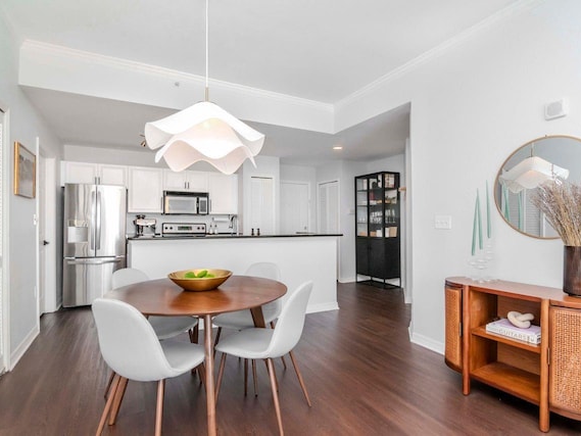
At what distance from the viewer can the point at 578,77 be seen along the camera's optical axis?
2135mm

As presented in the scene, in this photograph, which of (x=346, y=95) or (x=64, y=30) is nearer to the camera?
(x=64, y=30)

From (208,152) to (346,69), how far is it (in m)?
2.04

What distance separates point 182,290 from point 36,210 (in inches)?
91.5

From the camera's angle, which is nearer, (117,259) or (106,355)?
(106,355)

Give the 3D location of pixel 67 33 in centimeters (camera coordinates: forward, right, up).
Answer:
(278, -180, 150)

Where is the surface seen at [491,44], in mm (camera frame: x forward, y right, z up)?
(2632, 1550, 1337)

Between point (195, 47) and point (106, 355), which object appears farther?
point (195, 47)

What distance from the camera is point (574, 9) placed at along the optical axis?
7.08ft

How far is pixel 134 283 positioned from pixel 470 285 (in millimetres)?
2423

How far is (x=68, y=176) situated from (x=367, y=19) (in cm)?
474

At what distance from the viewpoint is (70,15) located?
2.54 meters

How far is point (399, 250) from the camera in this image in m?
6.03

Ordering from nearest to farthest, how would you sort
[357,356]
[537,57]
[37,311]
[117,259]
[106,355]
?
[106,355], [537,57], [357,356], [37,311], [117,259]

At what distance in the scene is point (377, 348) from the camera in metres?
3.07

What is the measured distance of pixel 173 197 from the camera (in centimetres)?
572

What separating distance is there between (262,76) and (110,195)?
2.88 meters

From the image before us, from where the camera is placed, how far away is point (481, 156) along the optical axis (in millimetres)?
2704

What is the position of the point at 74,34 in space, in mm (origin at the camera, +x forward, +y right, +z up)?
(2793, -1760, 1495)

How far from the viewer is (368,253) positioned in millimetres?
6279

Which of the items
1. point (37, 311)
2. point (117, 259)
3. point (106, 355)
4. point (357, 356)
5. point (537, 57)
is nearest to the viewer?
point (106, 355)

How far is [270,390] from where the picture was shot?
2342mm

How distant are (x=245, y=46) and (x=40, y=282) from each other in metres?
3.69
